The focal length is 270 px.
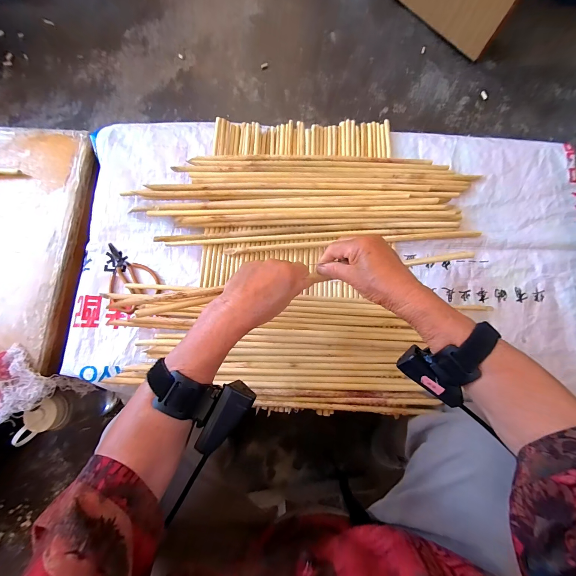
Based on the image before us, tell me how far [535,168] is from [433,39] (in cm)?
71.3

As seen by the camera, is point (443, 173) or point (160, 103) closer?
point (443, 173)

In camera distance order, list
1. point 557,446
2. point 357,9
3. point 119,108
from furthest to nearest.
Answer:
point 357,9, point 119,108, point 557,446

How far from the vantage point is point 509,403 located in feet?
0.785

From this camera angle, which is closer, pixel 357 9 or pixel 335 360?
pixel 335 360

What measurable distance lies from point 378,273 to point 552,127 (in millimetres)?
1005

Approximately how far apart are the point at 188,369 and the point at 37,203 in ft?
1.736

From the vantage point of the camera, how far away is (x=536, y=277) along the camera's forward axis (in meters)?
0.447

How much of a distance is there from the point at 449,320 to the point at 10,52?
1.366m

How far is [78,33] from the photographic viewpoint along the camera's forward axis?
872 millimetres

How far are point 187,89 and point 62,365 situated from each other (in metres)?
0.865

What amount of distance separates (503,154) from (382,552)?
606mm

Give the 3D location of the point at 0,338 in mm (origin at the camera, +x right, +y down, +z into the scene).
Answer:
(-507, 88, 484)

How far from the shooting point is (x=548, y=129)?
828 millimetres

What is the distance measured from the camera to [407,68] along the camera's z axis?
2.870ft

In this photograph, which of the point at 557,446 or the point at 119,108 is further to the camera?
the point at 119,108

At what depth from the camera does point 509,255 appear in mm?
456

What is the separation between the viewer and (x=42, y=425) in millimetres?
522

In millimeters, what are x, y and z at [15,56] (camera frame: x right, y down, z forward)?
(-829, -704, 834)

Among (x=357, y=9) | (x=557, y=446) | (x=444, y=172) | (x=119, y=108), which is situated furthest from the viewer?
(x=357, y=9)

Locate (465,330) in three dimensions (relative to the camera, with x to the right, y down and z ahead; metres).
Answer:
(0.167, 0.040, 0.259)

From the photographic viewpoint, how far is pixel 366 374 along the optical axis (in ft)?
1.329

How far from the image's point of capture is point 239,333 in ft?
0.927
